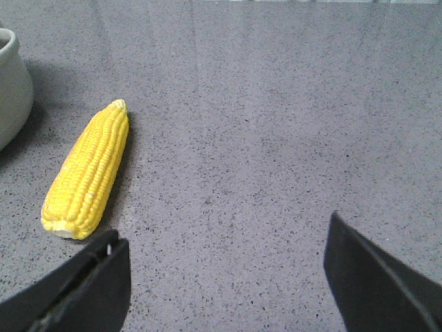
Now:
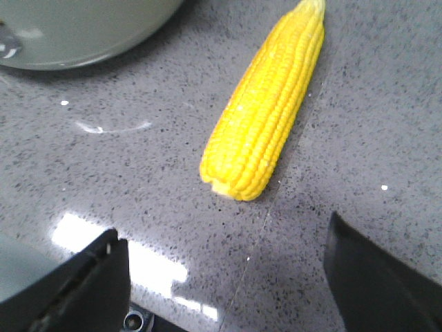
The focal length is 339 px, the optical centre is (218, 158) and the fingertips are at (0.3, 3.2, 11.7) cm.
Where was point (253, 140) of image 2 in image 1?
[77, 182]
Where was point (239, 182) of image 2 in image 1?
[70, 212]
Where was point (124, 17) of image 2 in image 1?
out of view
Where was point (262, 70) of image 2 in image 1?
[79, 143]
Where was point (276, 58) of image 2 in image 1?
[89, 133]
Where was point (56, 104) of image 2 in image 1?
out of view
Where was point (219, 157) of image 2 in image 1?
[51, 202]
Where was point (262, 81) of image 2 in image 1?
[79, 148]
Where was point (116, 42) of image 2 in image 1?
out of view
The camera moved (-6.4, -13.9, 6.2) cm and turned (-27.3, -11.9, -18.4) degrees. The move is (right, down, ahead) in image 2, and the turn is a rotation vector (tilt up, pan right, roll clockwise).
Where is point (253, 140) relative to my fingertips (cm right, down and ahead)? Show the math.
Same point in image 1: (77, 182)
Lens distortion: small
Corrected for the turn = (77, 182) rotated by (27.3, 11.9, 18.4) degrees = (170, -20)
Disparity in y = -20 - 140 = -160 px
Pixels from centre = -20 - 158 = -178 px
Depth = (focal length * move down - pixels from centre * move ahead) / disparity = (339 * (-13.9) - (-178) * 6.2) / (-160) = (-4712.1 - (-1103.6)) / (-160) = -3608.5 / (-160) = 22.6 cm
Right of the camera = (x - centre x) * depth / focal length = (253 - 218) * 22.6 / 339 = 2.3 cm
Down from the camera = (y - centre y) * depth / focal length = (140 - 158) * 22.6 / 339 = -1.2 cm
Offset = (right, down, depth) - fingertips = (2.3, -1.2, 22.6) - (0.3, 3.2, 11.7) = (2.0, -4.4, 10.9) cm
Between the fingers? no
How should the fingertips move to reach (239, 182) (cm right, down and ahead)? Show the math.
Same point in image 1: (70, 212)
Lens distortion: small
Corrected for the turn = (70, 212) rotated by (27.3, 11.9, 18.4) degrees = (158, 11)
Disparity in y = 11 - 182 = -171 px
Pixels from centre = 11 - 158 = -147 px
Depth = (focal length * move down - pixels from centre * move ahead) / disparity = (339 * (-13.9) - (-147) * 6.2) / (-171) = (-4712.1 - (-911.4)) / (-171) = -3800.7 / (-171) = 22.2 cm
Right of the camera = (x - centre x) * depth / focal length = (239 - 218) * 22.2 / 339 = 1.4 cm
Down from the camera = (y - centre y) * depth / focal length = (182 - 158) * 22.2 / 339 = 1.6 cm
Offset = (right, down, depth) - fingertips = (1.4, 1.6, 22.2) - (0.3, 3.2, 11.7) = (1.1, -1.6, 10.5) cm
Between the fingers? no
